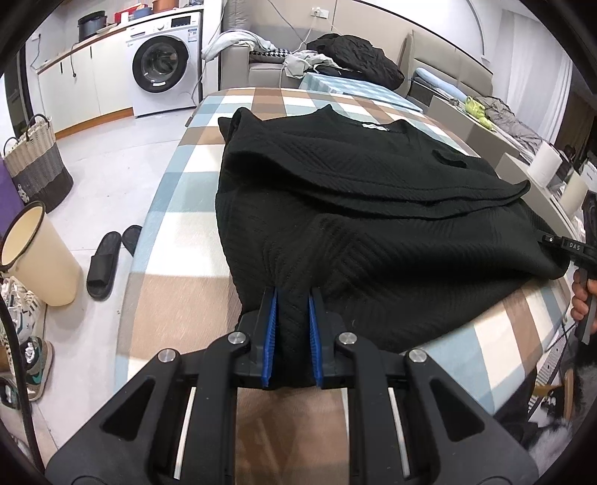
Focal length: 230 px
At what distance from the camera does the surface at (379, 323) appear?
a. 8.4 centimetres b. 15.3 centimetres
b
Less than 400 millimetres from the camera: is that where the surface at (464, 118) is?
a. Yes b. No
b
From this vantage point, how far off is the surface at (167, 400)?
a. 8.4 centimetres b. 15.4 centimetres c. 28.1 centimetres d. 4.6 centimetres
d
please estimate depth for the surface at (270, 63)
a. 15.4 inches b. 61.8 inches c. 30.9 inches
b
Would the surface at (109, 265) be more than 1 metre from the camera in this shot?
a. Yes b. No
b
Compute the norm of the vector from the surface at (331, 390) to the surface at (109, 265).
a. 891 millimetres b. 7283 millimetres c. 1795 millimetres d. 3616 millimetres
a
